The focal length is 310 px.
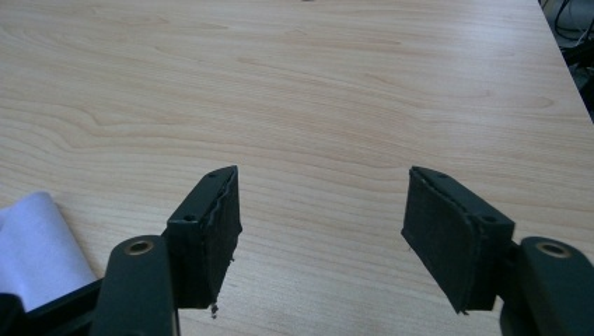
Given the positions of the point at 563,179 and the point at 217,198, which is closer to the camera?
the point at 217,198

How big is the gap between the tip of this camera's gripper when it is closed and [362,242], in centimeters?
6.1

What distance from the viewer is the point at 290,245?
16.0cm

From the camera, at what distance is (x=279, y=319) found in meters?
0.138

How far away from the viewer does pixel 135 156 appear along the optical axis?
206 millimetres

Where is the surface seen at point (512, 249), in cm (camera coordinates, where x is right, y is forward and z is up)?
(4.9, 6.9, -1.8)

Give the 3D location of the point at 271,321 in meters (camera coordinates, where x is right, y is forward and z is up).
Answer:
(-0.011, 0.138, -0.069)

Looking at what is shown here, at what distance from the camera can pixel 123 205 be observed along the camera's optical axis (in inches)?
7.12

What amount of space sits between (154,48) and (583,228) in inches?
13.78

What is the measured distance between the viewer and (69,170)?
200mm

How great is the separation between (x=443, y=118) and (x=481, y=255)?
168mm

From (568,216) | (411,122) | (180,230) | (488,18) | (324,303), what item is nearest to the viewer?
(180,230)

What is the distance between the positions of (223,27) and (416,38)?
19.2 centimetres

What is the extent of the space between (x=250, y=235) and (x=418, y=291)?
88 millimetres

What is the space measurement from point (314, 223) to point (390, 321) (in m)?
0.059

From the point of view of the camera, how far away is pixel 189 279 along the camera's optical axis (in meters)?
0.072

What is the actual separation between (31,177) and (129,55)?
0.477 ft

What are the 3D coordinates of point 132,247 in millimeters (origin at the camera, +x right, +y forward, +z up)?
(-37, 68, -18)

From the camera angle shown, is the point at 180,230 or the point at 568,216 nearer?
the point at 180,230

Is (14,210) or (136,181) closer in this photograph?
(14,210)

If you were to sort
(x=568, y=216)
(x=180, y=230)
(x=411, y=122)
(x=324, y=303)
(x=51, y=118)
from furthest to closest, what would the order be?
(x=51, y=118)
(x=411, y=122)
(x=568, y=216)
(x=324, y=303)
(x=180, y=230)

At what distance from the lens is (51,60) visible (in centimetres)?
28.7

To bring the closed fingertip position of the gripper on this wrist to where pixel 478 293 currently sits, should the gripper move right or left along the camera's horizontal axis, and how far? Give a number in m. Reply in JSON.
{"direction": "right", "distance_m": 0.034}

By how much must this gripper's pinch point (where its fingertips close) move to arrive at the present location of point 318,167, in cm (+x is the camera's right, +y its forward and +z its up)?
(0.5, 8.0, 0.9)

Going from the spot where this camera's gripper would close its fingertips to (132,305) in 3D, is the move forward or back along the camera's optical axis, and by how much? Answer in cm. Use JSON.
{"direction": "back", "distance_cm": 6.1}

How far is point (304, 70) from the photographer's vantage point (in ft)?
0.844

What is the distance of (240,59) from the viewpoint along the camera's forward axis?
0.896ft
